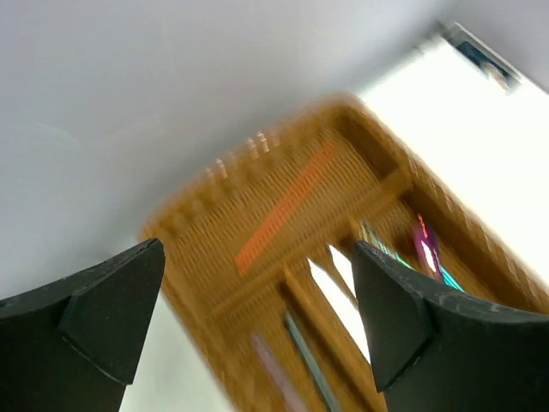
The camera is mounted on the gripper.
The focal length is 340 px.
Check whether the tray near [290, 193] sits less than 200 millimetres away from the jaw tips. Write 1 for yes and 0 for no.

0

